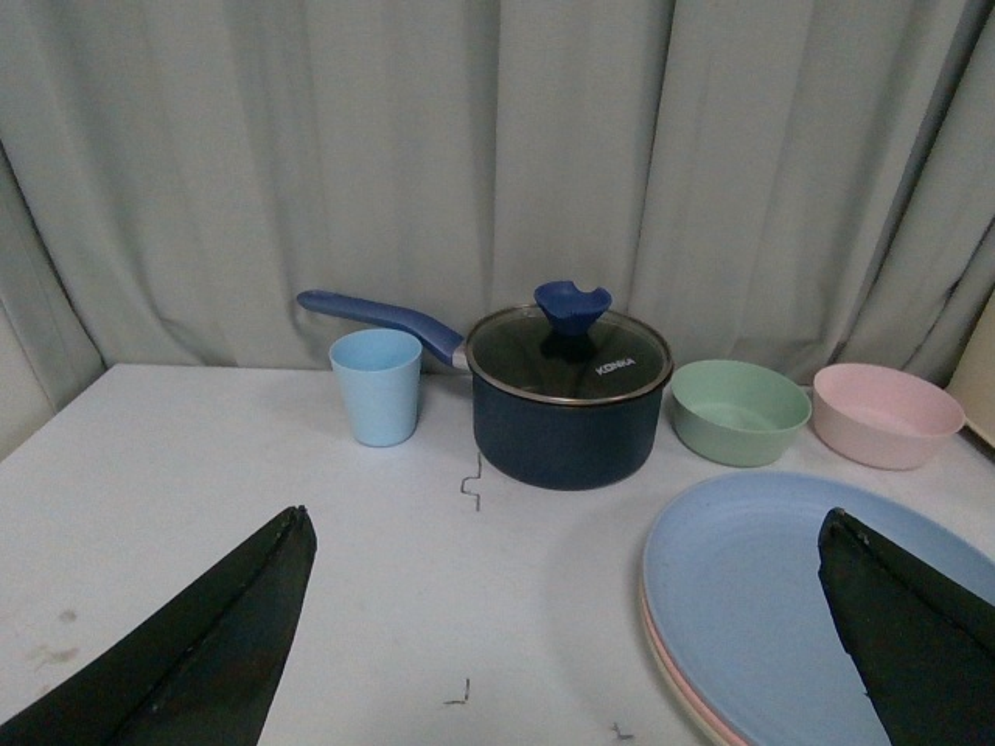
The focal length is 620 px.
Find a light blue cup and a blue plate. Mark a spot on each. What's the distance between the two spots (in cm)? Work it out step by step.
Light blue cup: at (378, 403), depth ≈ 50.8 cm
Blue plate: at (740, 614), depth ≈ 38.3 cm
Gap across the image ≈ 27.9 cm
Depth gap = 50.8 - 38.3 = 12.5 cm
Distance = √(gap across the image² + depth gap²) = √(27.9² + 12.5²) = 30.6 cm
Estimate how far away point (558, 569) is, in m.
0.425
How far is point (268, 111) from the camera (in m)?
0.489
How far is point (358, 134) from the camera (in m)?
0.492
